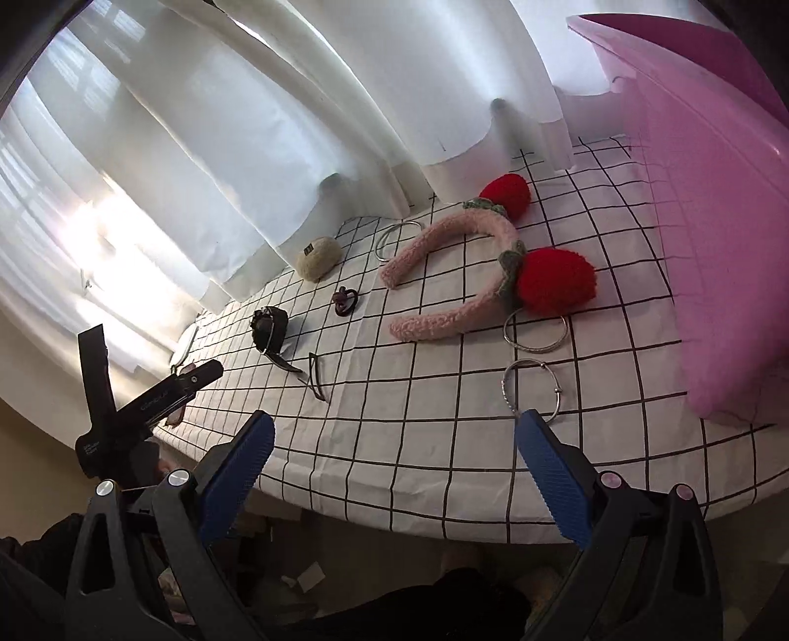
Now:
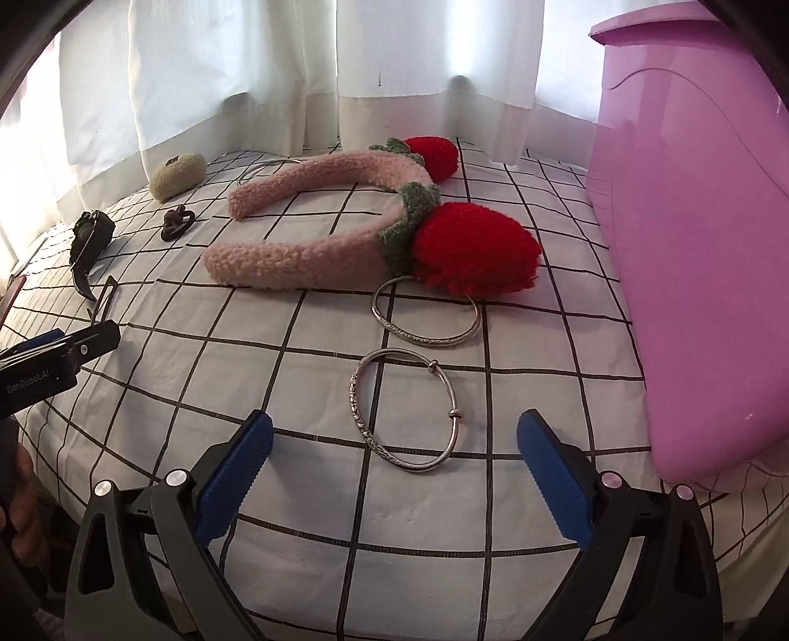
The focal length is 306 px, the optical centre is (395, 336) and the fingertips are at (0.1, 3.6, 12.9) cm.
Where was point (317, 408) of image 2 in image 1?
[486, 403]
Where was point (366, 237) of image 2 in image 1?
[489, 297]
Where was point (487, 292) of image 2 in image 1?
[568, 308]
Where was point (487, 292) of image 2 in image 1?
[567, 310]
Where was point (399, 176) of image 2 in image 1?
[493, 229]
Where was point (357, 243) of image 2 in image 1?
[484, 302]
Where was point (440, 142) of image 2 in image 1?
[510, 180]
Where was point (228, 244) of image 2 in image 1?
[403, 317]
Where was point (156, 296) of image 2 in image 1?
[359, 359]
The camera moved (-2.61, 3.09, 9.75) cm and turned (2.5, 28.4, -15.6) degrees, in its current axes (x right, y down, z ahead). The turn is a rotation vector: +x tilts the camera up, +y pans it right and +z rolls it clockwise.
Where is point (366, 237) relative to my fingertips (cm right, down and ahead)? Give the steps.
Match in image 1: (489, 297)
Lens distortion: small
Without the rotation = (489, 297) rotated by (-2.5, -28.4, 15.6) degrees = (341, 317)
Parallax in y = 317 - 237 = 80 px
Pixels from centre = 317 - 336 = -19 px
Depth = (focal length * move down - pixels from centre * move ahead) / parallax = (306 * 3.09 - (-19) * 9.75) / 80 = (945.54 - (-185.25)) / 80 = 1130.79 / 80 = 14.1 cm
Right of the camera ~ -1.4 cm
Down from the camera ~ -4.7 cm
Offset = (right, down, depth) - fingertips = (-1.4, -4.7, 14.1) - (0.1, 3.6, 12.9) = (-1.5, -8.3, 1.2) cm
Between the fingers? no
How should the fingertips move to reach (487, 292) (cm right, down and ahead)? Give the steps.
Match in image 1: (568, 308)
Lens distortion: too large to triangulate
Depth ~ 13.8 cm
Right of the camera ~ 4.3 cm
Down from the camera ~ -2.1 cm
Offset = (right, down, depth) - fingertips = (4.3, -2.1, 13.8) - (0.1, 3.6, 12.9) = (4.2, -5.7, 0.9) cm
Between the fingers? no
